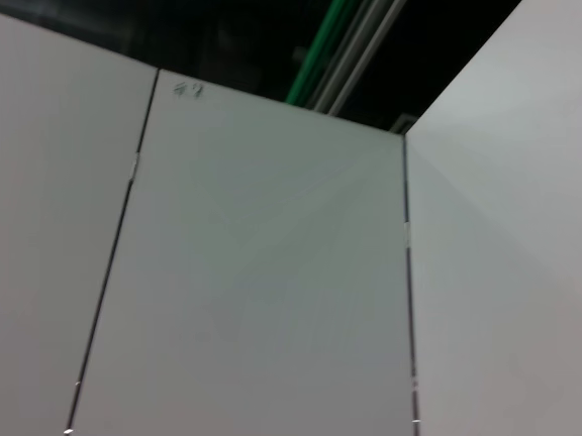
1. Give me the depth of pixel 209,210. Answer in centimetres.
81.1 cm
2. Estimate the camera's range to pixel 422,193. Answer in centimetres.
90.4 cm
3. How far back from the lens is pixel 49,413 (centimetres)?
62.4 cm
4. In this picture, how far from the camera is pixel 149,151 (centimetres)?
82.6 cm
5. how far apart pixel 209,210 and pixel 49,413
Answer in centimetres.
30.8 cm
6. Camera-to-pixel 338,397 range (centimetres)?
72.6 cm
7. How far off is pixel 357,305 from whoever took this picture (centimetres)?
80.8 cm
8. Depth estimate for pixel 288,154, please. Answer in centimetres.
90.9 cm
